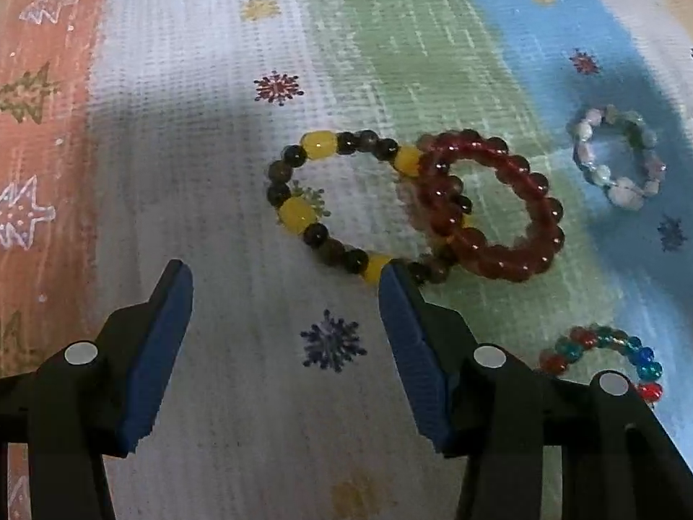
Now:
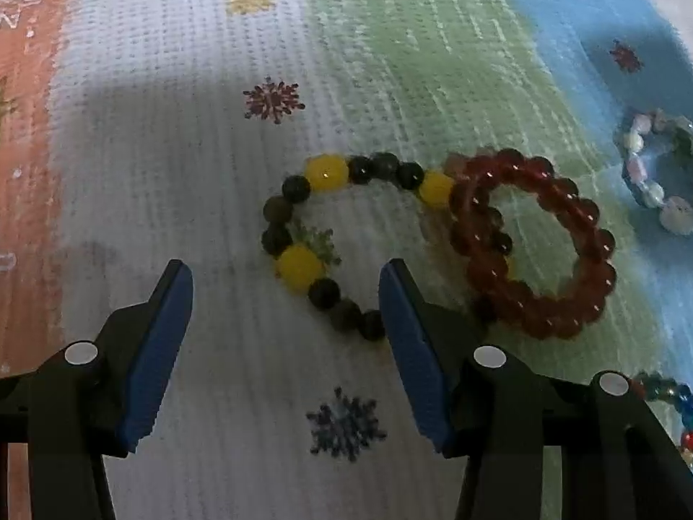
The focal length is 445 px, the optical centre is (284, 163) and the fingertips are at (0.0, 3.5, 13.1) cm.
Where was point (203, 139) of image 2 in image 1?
[219, 117]
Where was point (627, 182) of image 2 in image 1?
[577, 163]
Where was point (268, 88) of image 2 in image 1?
[274, 78]
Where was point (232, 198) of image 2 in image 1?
[242, 163]
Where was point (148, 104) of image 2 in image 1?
[174, 89]
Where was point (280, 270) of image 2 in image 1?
[280, 218]
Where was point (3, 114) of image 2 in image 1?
[46, 94]
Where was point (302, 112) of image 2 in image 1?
[301, 97]
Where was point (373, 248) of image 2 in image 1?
[356, 204]
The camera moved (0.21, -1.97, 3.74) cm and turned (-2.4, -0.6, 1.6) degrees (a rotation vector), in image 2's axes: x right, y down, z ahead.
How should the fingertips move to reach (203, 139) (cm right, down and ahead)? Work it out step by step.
Match in image 1: (219, 117)
Lens distortion: small
Without the rotation = (219, 117) rotated by (2.4, 0.6, -1.6) degrees = (222, 100)
Parallax in y = 100 − 139 = -39 px
Pixels from centre = 100 − 163 = -63 px
Depth = (focal length × move down − pixels from centre × move ahead) ÷ parallax = (445 × (-1.97) − (-63) × 3.74) ÷ (-39) = (-876.65 − (-235.62)) ÷ (-39) = -641.03 ÷ (-39) = 16.4 cm
Right of the camera = (x − centre x) × depth ÷ focal length = (203 − 284) × 16.4 ÷ 445 = -3.0 cm
Down from the camera = (y − centre y) × depth ÷ focal length = (139 − 163) × 16.4 ÷ 445 = -0.9 cm
From the fingertips = (right, down, depth) − fingertips = (-3.0, -0.9, 16.4) − (0.0, 3.5, 13.1) = (-3.0, -4.4, 3.3) cm
Between the fingers? no
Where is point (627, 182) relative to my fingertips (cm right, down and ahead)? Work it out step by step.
Match in image 1: (577, 163)
Lens distortion: too large to triangulate
Depth ≈ 14.9 cm
Right of the camera ≈ 14.7 cm
Down from the camera ≈ 0.8 cm
From the fingertips = (right, down, depth) − fingertips = (14.7, 0.8, 14.9) − (0.0, 3.5, 13.1) = (14.7, -2.7, 1.8) cm
Between the fingers? no
